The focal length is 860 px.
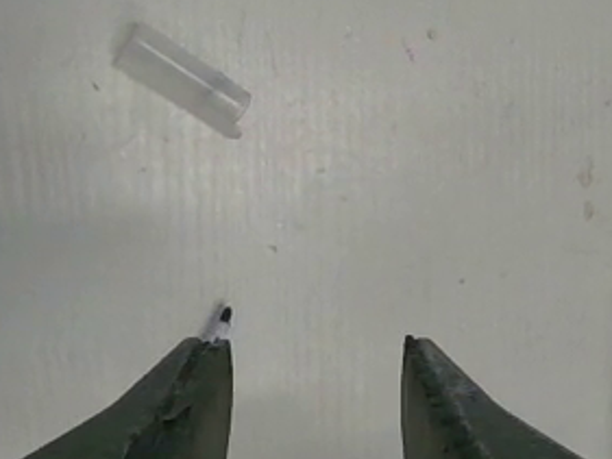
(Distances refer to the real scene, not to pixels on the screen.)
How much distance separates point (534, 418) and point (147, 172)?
0.17 m

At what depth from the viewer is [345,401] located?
0.973 ft

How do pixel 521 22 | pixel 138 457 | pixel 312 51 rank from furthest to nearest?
pixel 521 22 > pixel 312 51 > pixel 138 457

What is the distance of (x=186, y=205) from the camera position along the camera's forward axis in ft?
0.88

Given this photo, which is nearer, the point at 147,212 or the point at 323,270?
the point at 147,212

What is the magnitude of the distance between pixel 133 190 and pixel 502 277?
0.14m

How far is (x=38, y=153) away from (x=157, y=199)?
0.04 metres

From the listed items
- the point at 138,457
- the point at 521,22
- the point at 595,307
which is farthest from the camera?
the point at 595,307

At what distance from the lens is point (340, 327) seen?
29.2 cm

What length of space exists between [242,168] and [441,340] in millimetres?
96

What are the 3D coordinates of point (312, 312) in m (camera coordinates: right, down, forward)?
(0.002, 0.028, 0.288)

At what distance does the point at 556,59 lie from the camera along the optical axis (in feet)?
1.00

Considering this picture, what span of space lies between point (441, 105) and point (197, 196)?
0.09 m

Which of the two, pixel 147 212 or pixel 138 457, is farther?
pixel 147 212

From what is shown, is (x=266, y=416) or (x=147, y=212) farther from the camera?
(x=266, y=416)

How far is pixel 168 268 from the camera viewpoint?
0.27 metres

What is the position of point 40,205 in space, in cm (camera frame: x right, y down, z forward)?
(-7.9, -0.7, 25.4)

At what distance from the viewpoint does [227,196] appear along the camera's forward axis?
27.3 centimetres

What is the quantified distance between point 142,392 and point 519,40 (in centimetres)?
22.8

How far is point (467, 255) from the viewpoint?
305mm

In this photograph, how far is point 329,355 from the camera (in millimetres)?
292

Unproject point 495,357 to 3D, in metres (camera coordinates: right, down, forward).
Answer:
(0.070, 0.048, 0.315)

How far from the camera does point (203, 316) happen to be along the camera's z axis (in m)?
0.28
